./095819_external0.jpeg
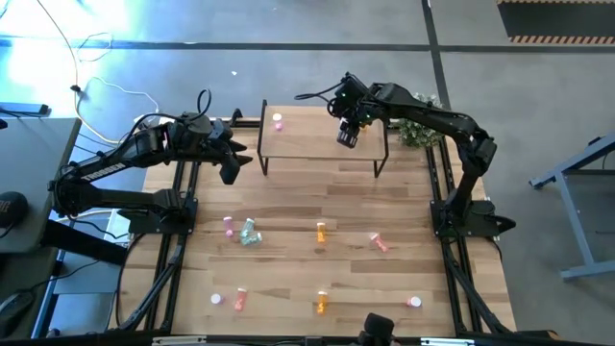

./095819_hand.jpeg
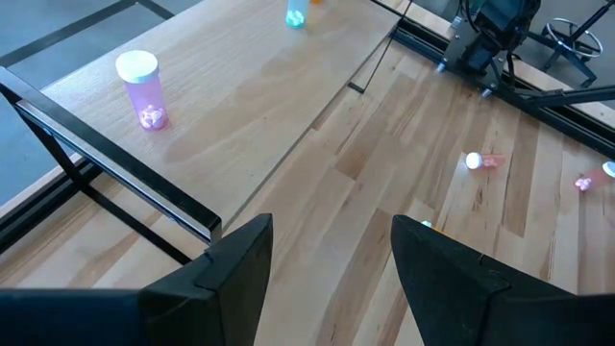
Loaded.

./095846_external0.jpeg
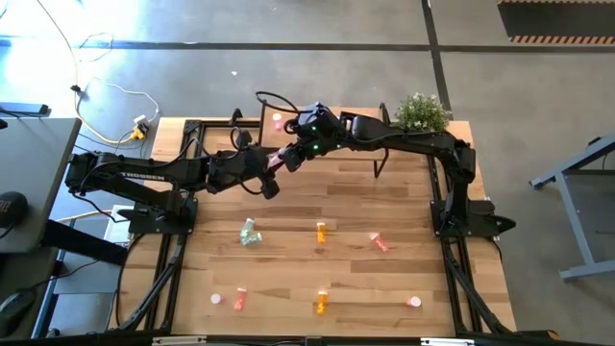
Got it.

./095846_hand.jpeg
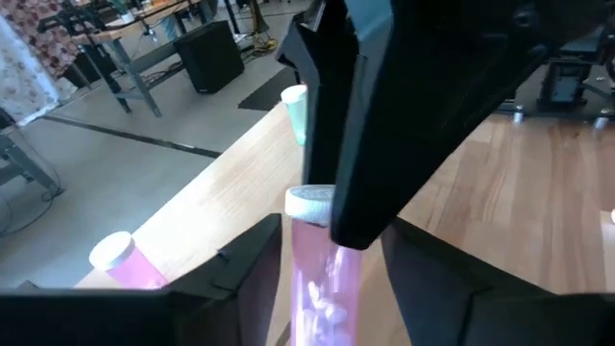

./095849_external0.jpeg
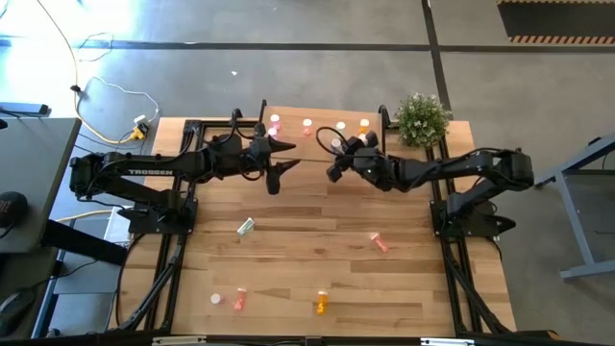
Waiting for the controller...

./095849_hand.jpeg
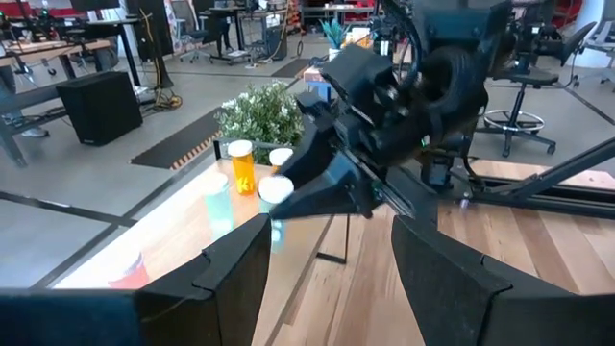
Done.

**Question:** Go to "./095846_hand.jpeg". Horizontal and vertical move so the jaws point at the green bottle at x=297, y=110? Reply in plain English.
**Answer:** To aim the arm at the green bottle at x=297, y=110, jog it 23 mm left and 9 mm up.

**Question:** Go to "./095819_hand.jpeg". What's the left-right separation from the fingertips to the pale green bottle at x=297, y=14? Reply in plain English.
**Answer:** Measured left/right from the fingertips, the pale green bottle at x=297, y=14 sits 25 mm left.

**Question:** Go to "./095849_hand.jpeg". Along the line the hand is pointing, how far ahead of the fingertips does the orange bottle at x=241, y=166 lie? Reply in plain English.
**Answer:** Projected onto the approach axis, the distance from the fingertips to the orange bottle at x=241, y=166 comes to 246 mm.

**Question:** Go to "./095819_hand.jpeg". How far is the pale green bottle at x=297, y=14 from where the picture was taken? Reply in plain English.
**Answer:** Looking through the camera, the pale green bottle at x=297, y=14 is about 358 mm away.

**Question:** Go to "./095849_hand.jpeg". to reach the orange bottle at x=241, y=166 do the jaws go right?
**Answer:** no

